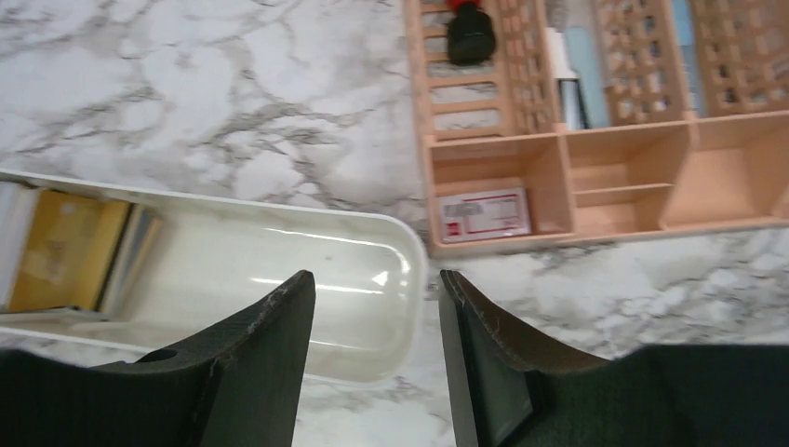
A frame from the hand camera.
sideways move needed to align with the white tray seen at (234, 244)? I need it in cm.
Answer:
I'd say 12.6 cm to the left.
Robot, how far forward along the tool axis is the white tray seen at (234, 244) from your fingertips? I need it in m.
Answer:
About 0.120 m, forward only.
